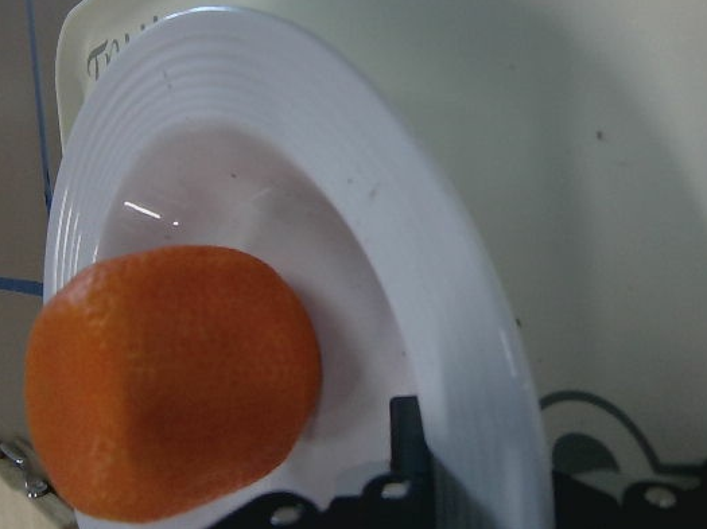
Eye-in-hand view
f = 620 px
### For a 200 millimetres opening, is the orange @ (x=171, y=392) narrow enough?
Yes.

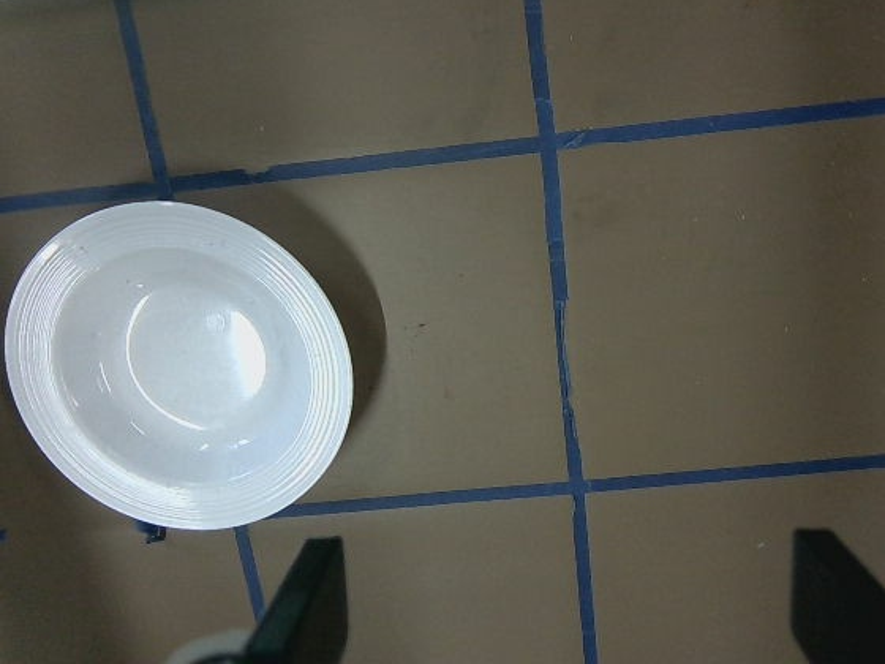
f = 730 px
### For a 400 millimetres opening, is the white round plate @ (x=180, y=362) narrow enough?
Yes.

